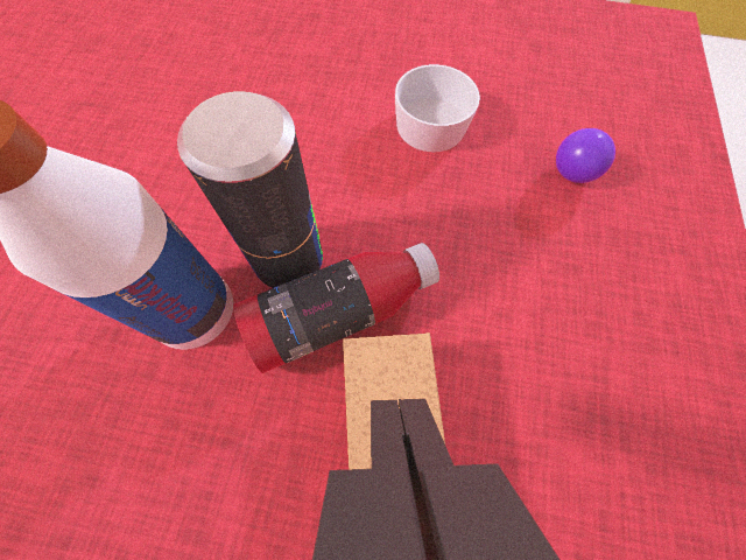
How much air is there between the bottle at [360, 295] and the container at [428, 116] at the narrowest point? 4.2 inches
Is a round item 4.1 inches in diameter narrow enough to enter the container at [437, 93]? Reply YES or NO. NO
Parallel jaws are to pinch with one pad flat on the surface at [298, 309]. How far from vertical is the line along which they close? 10 degrees
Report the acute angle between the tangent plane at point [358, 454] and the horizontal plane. 0 degrees
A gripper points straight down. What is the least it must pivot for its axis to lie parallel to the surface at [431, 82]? 6 degrees
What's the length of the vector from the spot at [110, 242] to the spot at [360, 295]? 5.1 inches
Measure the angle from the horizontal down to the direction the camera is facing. 67 degrees
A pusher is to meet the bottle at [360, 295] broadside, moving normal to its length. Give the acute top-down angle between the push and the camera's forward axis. 25 degrees
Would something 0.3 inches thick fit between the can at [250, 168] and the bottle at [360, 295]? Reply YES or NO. NO
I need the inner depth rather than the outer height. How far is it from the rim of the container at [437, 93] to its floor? 1.2 inches
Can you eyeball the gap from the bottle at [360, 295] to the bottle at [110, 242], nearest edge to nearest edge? 0.5 inches
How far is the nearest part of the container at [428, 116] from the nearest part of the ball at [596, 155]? 3.0 inches
